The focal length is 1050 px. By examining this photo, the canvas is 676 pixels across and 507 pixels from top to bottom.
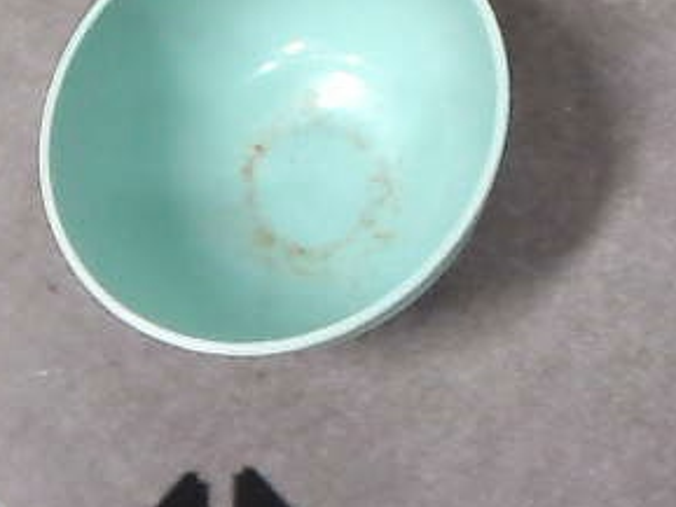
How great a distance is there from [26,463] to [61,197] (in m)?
0.090

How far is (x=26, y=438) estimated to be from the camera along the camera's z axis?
1.015 feet

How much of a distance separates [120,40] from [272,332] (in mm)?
93

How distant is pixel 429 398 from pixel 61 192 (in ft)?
0.365

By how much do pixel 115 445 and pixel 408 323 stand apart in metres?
0.092

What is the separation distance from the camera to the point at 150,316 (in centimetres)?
25.5

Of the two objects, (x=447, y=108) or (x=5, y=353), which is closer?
(x=447, y=108)

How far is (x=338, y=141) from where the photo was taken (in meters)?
0.309

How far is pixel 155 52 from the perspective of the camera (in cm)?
29.4

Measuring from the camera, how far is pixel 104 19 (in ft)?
0.915

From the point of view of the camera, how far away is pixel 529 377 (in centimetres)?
28.0

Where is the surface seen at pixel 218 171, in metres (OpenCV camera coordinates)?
(-0.035, -0.025, 0.312)

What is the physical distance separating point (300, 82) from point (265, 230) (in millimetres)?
45

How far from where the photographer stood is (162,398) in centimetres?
30.3

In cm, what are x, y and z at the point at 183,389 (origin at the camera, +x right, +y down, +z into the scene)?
(-4.5, 4.0, 30.3)

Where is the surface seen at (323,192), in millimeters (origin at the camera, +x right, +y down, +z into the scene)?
(-4, -18, 306)

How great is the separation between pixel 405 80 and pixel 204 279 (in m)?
0.080

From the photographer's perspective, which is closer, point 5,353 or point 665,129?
point 665,129

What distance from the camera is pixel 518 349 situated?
0.929 feet

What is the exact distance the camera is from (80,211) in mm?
270
